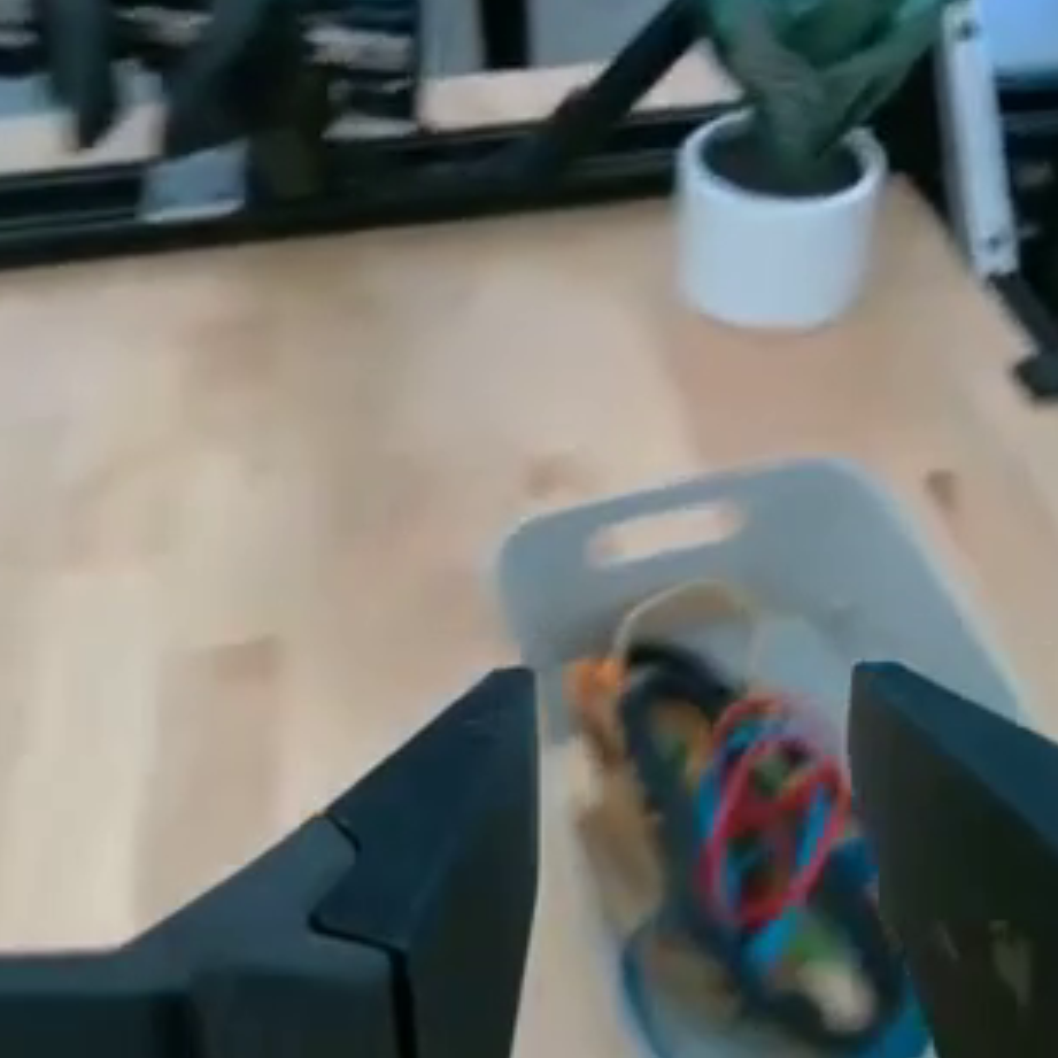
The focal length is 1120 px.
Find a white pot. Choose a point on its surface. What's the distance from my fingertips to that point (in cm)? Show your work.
Where the fingertips would meet: at (687, 701), depth ~ 11.0 cm
White pot: at (770, 249), depth ~ 53.2 cm
Ahead = object depth - fingertip depth = 53.2 - 11.0 = 42.2 cm
Right of the fingertips ~ 7.8 cm
Down from the fingertips ~ -14.1 cm
Distance = sqrt(ahead**2 + right**2 + down**2) = sqrt(42.2**2 + 7.8**2 + (-14.1)**2) = 45.2 cm
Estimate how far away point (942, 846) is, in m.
0.09
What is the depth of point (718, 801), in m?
0.33
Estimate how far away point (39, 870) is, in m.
0.37
